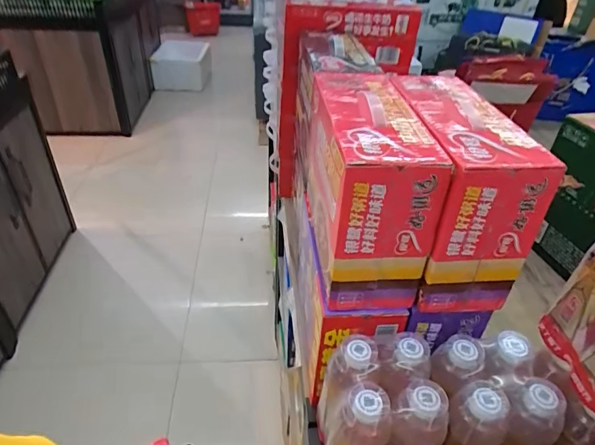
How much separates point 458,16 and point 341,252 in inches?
67.11

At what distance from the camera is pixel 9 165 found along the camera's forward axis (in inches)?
78.36

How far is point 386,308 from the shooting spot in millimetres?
527

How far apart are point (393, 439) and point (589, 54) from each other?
70.44 inches

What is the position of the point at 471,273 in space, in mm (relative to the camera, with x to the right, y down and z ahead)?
(203, 60, 493)

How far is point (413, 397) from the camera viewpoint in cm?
46.1

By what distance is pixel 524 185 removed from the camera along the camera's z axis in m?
0.426

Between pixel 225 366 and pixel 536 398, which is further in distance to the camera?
pixel 225 366

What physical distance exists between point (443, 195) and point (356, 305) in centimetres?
17.7

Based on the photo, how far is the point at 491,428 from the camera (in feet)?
1.491

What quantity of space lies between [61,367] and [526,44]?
2.285 metres

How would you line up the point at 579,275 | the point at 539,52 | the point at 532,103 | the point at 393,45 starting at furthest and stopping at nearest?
the point at 539,52 > the point at 532,103 > the point at 393,45 > the point at 579,275

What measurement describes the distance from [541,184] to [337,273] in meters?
0.230

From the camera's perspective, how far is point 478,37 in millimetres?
1603

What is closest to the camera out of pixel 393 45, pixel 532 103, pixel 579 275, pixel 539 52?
pixel 579 275

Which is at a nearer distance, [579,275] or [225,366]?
[579,275]

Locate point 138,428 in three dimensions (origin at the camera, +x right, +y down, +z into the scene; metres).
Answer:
(-0.682, 0.883, 1.808)

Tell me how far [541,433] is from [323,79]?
1.730 feet

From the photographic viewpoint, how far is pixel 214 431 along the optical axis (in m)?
1.792

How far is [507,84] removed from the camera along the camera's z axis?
1.163 meters

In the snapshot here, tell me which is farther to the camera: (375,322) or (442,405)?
(375,322)

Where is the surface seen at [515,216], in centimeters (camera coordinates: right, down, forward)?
(23.2, -0.7, 44.9)

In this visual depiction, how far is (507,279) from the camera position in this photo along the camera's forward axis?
502 mm
